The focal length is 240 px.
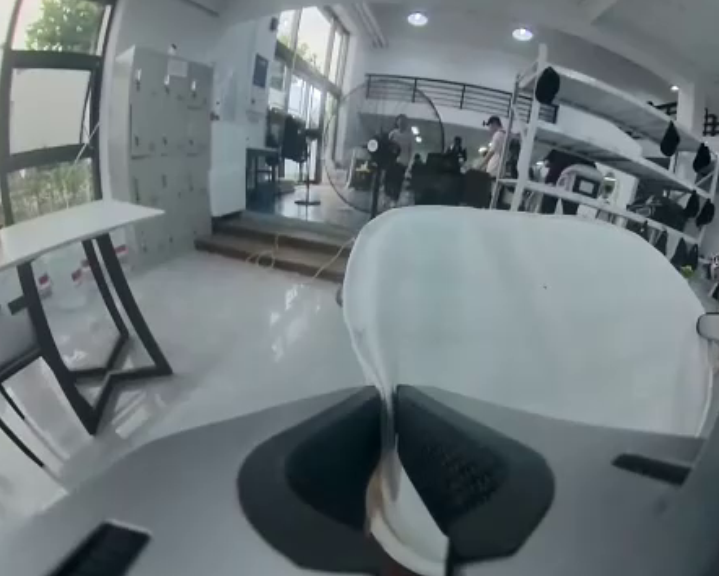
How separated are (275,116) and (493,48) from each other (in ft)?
22.525

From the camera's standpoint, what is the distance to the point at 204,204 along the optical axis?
276.8 cm

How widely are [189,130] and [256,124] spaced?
1855 mm

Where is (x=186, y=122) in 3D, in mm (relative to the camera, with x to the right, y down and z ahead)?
(-1938, -1713, 2092)

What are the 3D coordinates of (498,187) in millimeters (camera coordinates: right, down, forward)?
(1415, -1016, 2163)

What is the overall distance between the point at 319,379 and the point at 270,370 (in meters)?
0.287

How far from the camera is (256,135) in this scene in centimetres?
377.5

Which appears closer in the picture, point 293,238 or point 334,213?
point 293,238

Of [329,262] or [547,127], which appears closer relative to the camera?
[547,127]

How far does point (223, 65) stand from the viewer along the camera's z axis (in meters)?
2.543

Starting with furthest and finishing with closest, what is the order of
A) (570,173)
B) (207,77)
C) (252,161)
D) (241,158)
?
(252,161) > (241,158) > (207,77) > (570,173)

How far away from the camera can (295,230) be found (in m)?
2.976

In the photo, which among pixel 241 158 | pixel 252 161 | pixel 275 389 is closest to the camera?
pixel 275 389

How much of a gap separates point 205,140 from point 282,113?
2303mm

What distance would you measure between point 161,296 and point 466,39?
9.427 meters

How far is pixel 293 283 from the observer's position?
7.481 feet

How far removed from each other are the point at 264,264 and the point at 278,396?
164.1 cm

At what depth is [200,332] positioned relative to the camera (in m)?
1.573

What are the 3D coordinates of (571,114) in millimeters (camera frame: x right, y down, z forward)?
(7124, -5820, 5373)

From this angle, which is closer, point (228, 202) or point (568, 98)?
point (568, 98)

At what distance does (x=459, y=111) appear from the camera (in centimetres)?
655.5

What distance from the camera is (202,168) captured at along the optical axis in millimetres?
2553

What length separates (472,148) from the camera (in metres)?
7.135
